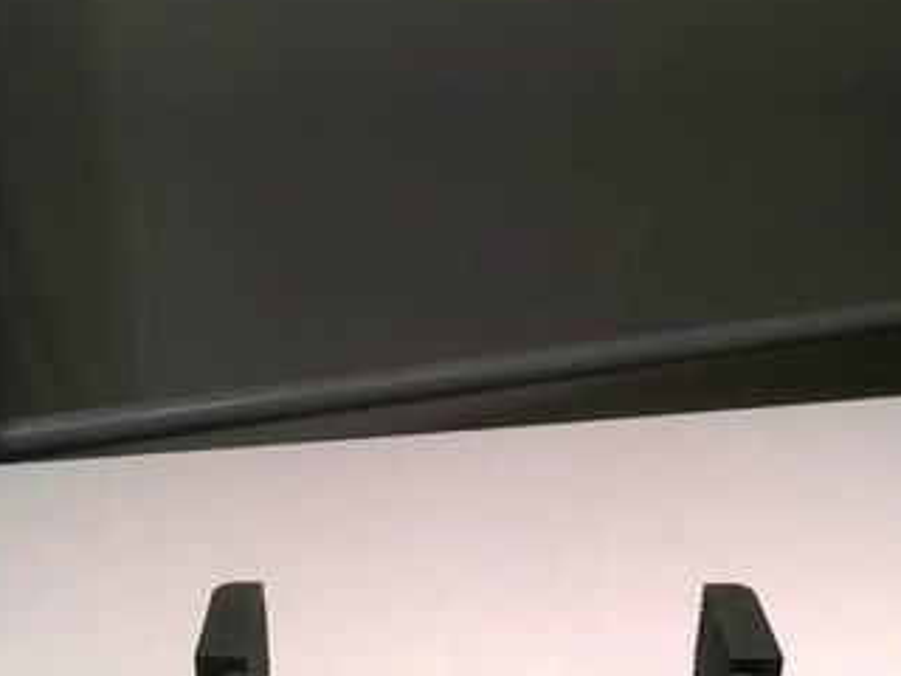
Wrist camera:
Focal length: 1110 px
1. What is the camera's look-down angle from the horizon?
~24 deg
